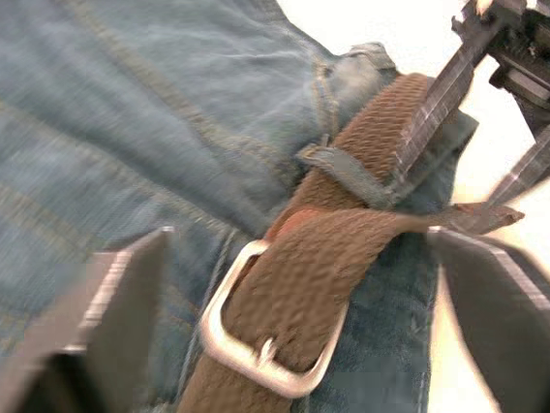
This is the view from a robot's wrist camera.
Q: Kindly provide the distance between point <103, 402> and the brown braided belt at <351, 246>. Answer in cm.
A: 9.0
Q: Between point <223, 62> and point <225, 296>, which is at greater depth?
A: point <223, 62>
Q: Find the distance between point <223, 62> and the silver rectangular buckle at <267, 347>. Answer in cm.
A: 20.1
Q: The brown braided belt at <351, 246> — depth? Answer in cm.
A: 13.0
Q: I'd like to know the distance between point <540, 291> and point <120, 167>. Answer in cm.
A: 15.3
Q: Please determine how far apart point <225, 296> and point <212, 0> are. Answer in cm.
A: 25.2
Q: Estimate the camera's range to the silver rectangular buckle at <267, 347>. Answer in cm.
A: 11.7
Q: Say the depth of point <58, 111>. Answer in cm.
A: 17.9
